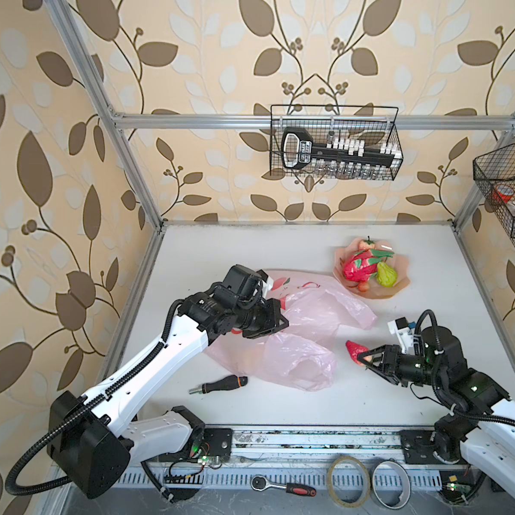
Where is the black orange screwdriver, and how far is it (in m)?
(231, 382), 0.830 m
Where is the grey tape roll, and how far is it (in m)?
(404, 494), 0.692 m
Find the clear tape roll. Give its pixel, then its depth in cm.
(365, 492), 68.0 cm
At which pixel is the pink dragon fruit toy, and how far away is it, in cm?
(361, 266), 97.8 cm
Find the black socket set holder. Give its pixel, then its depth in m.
(299, 152), 0.858 m
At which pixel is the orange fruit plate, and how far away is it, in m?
(341, 252), 1.082 m
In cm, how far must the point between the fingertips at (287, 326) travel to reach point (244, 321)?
15.8
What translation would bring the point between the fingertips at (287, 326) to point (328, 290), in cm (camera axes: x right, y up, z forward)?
10.9, 7.6, 9.0
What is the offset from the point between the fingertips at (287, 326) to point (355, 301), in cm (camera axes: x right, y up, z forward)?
18.0, 4.5, 8.9
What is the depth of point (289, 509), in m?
0.68
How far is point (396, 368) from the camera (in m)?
0.67
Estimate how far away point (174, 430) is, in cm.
60.0
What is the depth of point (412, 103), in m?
0.90
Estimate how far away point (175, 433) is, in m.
0.60
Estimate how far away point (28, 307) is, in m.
0.67
